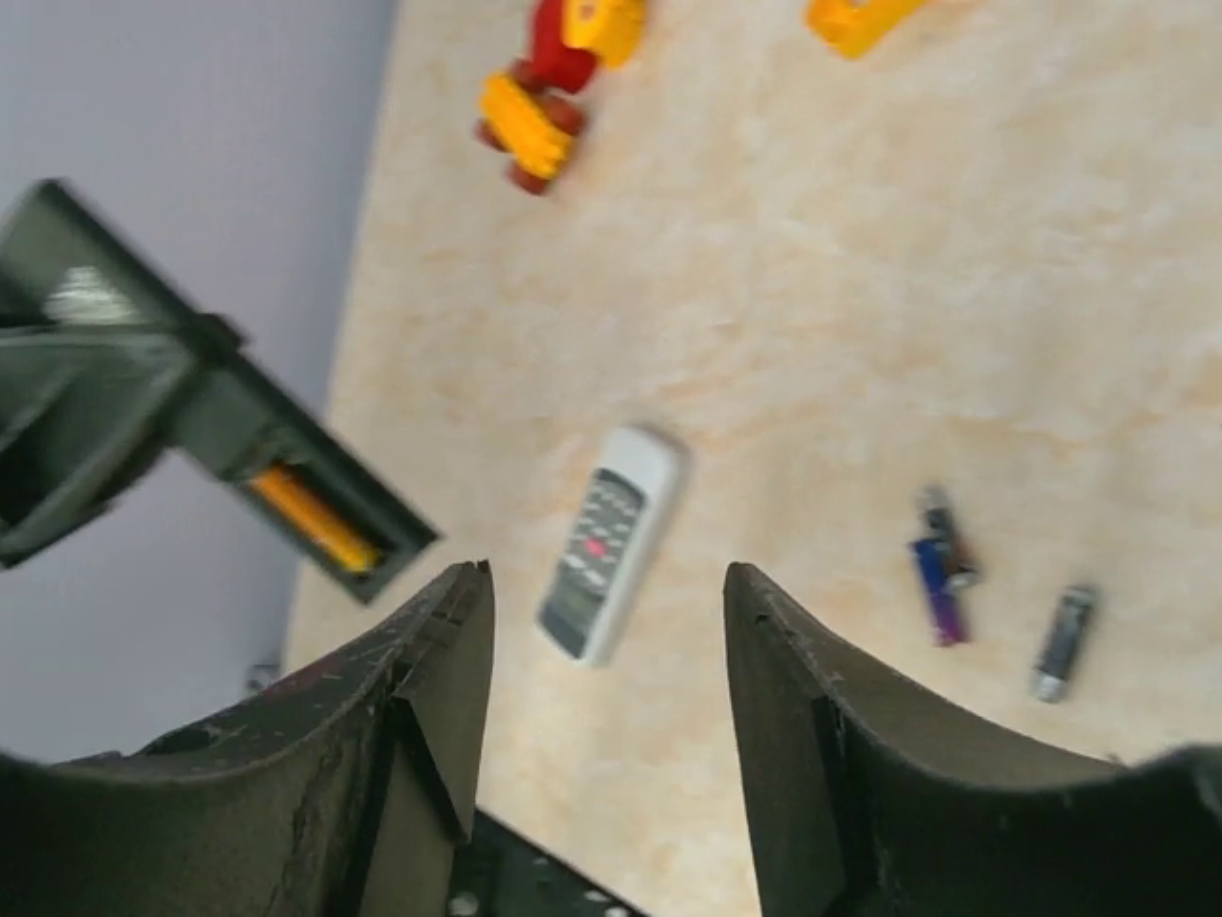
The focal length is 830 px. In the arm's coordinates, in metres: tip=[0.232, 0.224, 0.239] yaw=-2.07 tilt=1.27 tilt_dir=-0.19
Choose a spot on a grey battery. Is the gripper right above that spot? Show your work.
Grey battery: at (1077, 606)
Spot straight below the gripper: (1036, 637)
Gap right in the picture ≈ 0.018 m
Gap up in the picture ≈ 0.010 m
Picture right, in the arm's axes = (cos(yaw), sin(yaw)) = (cos(-2.07), sin(-2.07)) = (-0.479, -0.878)
Picture up, in the arm's axes = (-sin(yaw), cos(yaw)) = (0.878, -0.479)
Move = gap right × picture right + gap up × picture up = 0.018 × (-0.479, -0.878) + 0.010 × (0.878, -0.479) = (0.000, -0.021) m
New position = tip + move = (0.232, 0.224) + (0.000, -0.021) = (0.232, 0.203) m
Length of the move = √(0.000² + (-0.021)²) = 0.021 m
Lined up (within 0.02 m)? 0.021 ≥ 0.02, so no
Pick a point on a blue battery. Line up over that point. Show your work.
Blue battery: at (925, 549)
Spot straight below the gripper: (1036, 637)
Gap right in the picture ≈ -0.037 m
Gap up in the picture ≈ 0.037 m
Picture right, in the arm's axes = (cos(yaw), sin(yaw)) = (cos(-2.07), sin(-2.07)) = (-0.479, -0.878)
Picture up, in the arm's axes = (-sin(yaw), cos(yaw)) = (0.878, -0.479)
Move = gap right × picture right + gap up × picture up = -0.037 × (-0.479, -0.878) + 0.037 × (0.878, -0.479) = (0.050, 0.015) m
New position = tip + move = (0.232, 0.224) + (0.050, 0.015) = (0.282, 0.239) m
Length of the move = √(0.050² + 0.015²) = 0.052 m
Lined up already (within 0.02 m)? 0.052 ≥ 0.02, so no
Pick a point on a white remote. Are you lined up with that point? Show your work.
White remote: at (632, 488)
Spot straight below the gripper: (1036, 637)
Gap right in the picture ≈ -0.191 m
Gap up in the picture ≈ 0.086 m
Picture right, in the arm's axes = (cos(yaw), sin(yaw)) = (cos(-2.07), sin(-2.07)) = (-0.479, -0.878)
Picture up, in the arm's axes = (-sin(yaw), cos(yaw)) = (0.878, -0.479)
Move = gap right × picture right + gap up × picture up = -0.191 × (-0.479, -0.878) + 0.086 × (0.878, -0.479) = (0.167, 0.127) m
New position = tip + move = (0.232, 0.224) + (0.167, 0.127) = (0.399, 0.351) m
Length of the move = √(0.167² + 0.127²) = 0.210 m
Lined up (within 0.02 m)? 0.210 ≥ 0.02, so no
